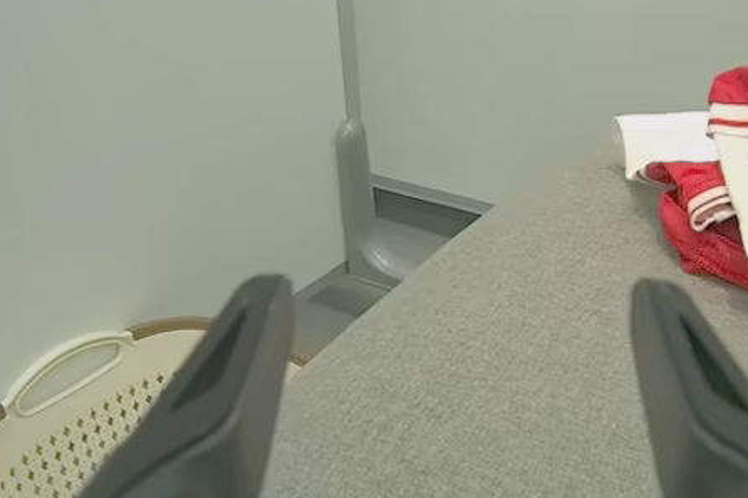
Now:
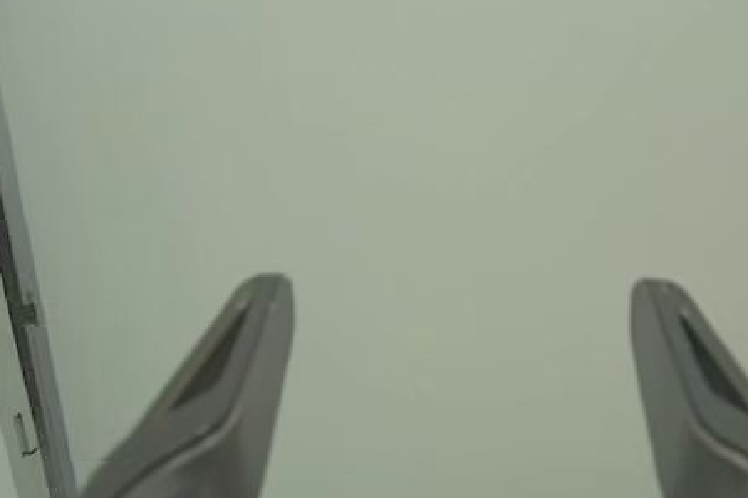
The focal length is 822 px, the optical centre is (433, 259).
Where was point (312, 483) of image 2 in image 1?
[536, 35]
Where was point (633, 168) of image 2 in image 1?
out of view
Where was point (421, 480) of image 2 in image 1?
[634, 38]
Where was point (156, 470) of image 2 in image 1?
on the gripper
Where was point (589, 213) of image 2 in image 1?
out of view
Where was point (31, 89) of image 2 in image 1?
out of view
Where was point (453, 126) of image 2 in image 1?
out of view
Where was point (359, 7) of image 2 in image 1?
out of view
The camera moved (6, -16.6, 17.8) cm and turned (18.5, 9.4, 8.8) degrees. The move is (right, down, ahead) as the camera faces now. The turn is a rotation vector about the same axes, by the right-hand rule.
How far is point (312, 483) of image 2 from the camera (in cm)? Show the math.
Same point in image 1: (536, 35)
Lens distortion: small
With the camera's turn undone = (536, 35) rotated by (-18.5, -9.4, -8.8) degrees = (385, 303)
Shift in y = 303 − 483 = -180 px
Pixels from centre = 303 − 259 = 44 px
Depth = (focal length × move down − pixels from centre × move ahead) / shift = (822 × (-16.6) − 44 × 17.8) / (-180) = (-13645.2 − 783.2) / (-180) = -14428.4 / (-180) = 80.2 cm
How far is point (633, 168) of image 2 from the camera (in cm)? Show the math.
Same point in image 1: out of view, so can't triangulate
Depth ≈ 64.0 cm
